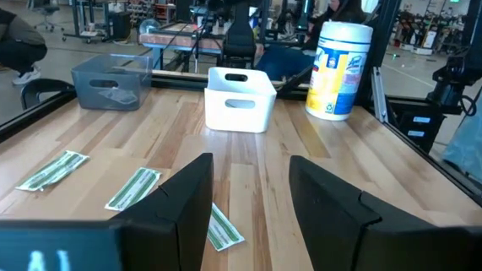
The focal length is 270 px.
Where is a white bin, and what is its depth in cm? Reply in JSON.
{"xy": [250, 85], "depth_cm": 67.3}
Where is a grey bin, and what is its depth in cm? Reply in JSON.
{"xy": [113, 76], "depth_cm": 53.8}
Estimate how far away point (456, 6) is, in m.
3.811
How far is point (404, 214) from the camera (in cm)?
6.4
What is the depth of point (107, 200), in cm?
33.6
